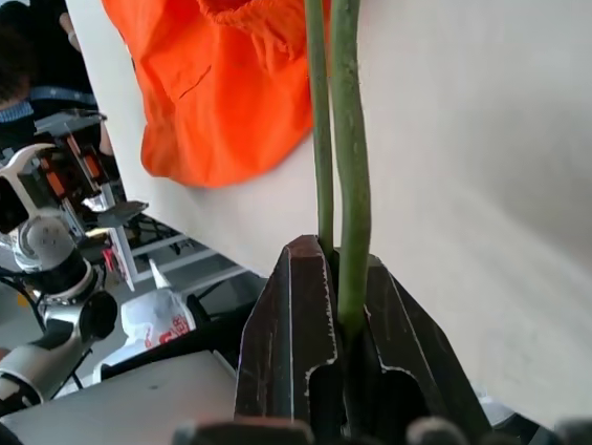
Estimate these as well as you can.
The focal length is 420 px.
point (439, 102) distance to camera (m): 0.158
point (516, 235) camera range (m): 0.145
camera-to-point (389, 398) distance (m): 0.060
